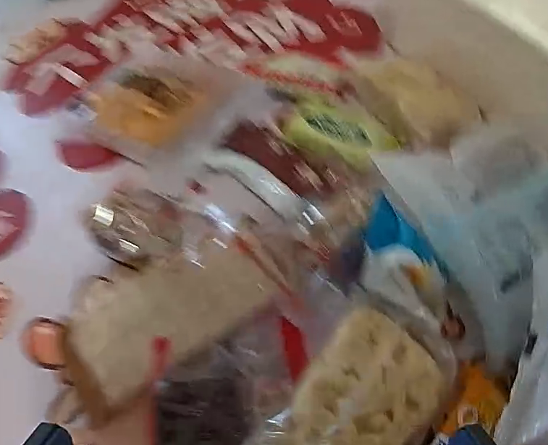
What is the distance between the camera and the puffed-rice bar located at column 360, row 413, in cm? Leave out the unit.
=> 16
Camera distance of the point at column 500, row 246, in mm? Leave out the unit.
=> 204
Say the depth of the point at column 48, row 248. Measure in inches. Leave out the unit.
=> 10
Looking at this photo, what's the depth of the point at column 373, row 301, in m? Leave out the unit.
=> 0.20
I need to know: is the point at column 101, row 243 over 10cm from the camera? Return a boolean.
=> true
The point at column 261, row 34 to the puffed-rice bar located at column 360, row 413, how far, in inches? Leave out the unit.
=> 13
